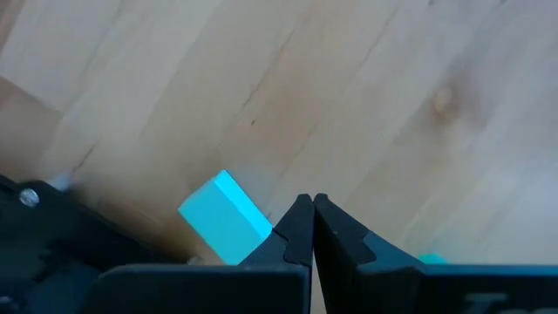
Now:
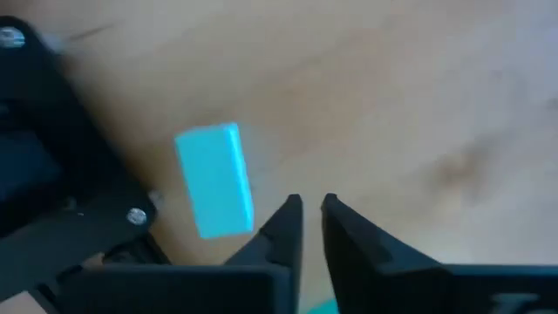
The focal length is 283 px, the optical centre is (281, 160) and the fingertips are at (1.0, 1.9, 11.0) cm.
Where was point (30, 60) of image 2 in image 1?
[50, 207]
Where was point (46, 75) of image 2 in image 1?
[65, 212]
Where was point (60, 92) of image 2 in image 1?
[81, 218]
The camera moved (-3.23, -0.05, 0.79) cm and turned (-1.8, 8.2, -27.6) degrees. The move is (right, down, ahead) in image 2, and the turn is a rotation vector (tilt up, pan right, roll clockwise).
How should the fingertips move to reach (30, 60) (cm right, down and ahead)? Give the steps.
Same point in image 1: (50, 207)
Lens distortion: small
Corrected for the turn = (50, 207) rotated by (1.8, -8.2, 27.6) degrees = (-19, 65)
Shift in x = -19 - 30 = -49 px
Pixels from centre = -19 - 281 = -300 px
Depth = (focal length * move right - pixels from centre * move ahead) / shift = (283 * (-3.23) - (-300) * 0.79) / (-49) = (-914.09 - (-237)) / (-49) = -677.09 / (-49) = 13.8 cm
Right of the camera ~ -12.4 cm
Down from the camera ~ -4.9 cm
From the fingertips = (right, down, depth) - fingertips = (-12.4, -4.9, 13.8) - (1.0, 1.9, 11.0) = (-13.4, -6.8, 2.8) cm
Between the fingers? no
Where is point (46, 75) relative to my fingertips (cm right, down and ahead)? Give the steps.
Same point in image 1: (65, 212)
Lens distortion: small
Corrected for the turn = (65, 212) rotated by (1.8, -8.2, 27.6) degrees = (-4, 79)
Shift in x = -4 - 46 = -50 px
Pixels from centre = -4 - 281 = -285 px
Depth = (focal length * move right - pixels from centre * move ahead) / shift = (283 * (-3.23) - (-285) * 0.79) / (-50) = (-914.09 - (-225.15)) / (-50) = -688.94 / (-50) = 13.8 cm
Right of the camera ~ -11.6 cm
Down from the camera ~ -4.2 cm
From the fingertips = (right, down, depth) - fingertips = (-11.6, -4.2, 13.8) - (1.0, 1.9, 11.0) = (-12.6, -6.1, 2.8) cm
Between the fingers? no
